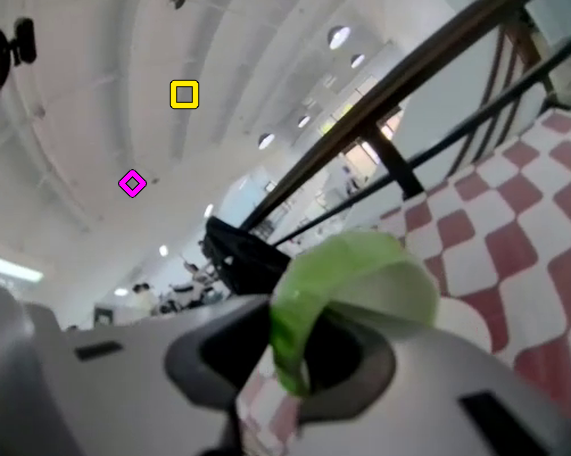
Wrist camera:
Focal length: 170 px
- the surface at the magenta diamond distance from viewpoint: 3.22 metres
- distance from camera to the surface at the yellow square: 2.71 metres
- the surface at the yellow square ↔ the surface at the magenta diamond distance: 2.43 metres
